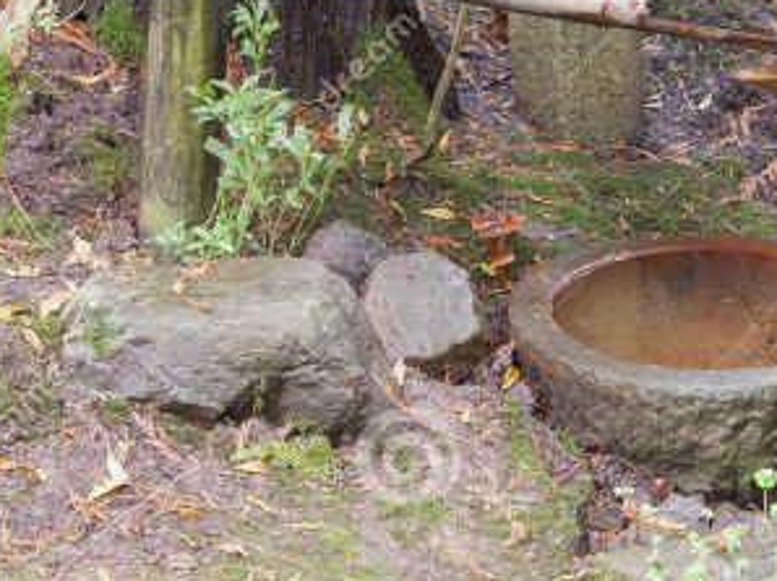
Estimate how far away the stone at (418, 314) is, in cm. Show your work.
Edge pixels: (365, 314), (486, 314)
Actual size: about 24.4 cm
Size in pixels = 486 - 365 = 121 px
Focal length: about 2100 px
Distance = focal length * actual size / size in pixels = 2100 * 24.4 / 121 = 423.5 cm
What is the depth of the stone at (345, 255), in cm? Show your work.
Edge pixels: (313, 232), (374, 270)
Actual size: about 15.1 cm
Size in pixels = sqrt((374 - 313)^2 + (270 - 232)^2) = 72 px
Distance = focal length * actual size / size in pixels = 2100 * 15.1 / 72 = 440.4 cm
